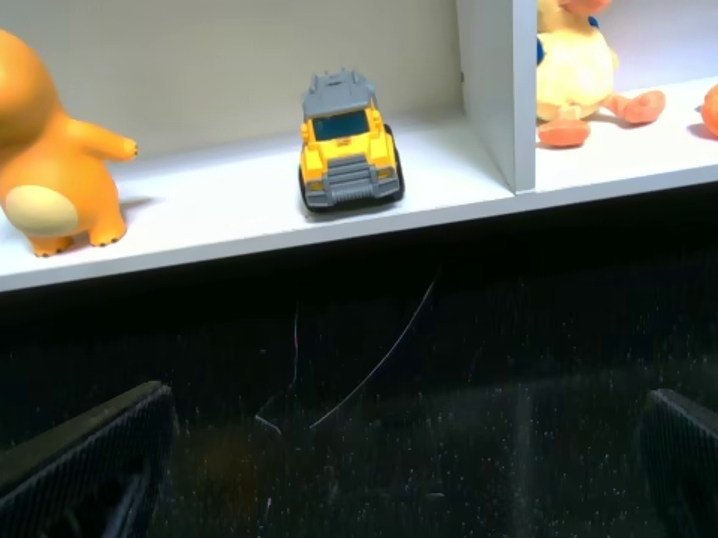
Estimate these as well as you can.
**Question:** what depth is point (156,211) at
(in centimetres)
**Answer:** roughly 35.9 centimetres

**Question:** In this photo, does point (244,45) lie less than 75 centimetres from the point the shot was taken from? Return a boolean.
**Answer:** true

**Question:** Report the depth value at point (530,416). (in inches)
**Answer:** roughly 10.5 inches

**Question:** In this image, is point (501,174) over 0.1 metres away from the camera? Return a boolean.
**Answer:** true

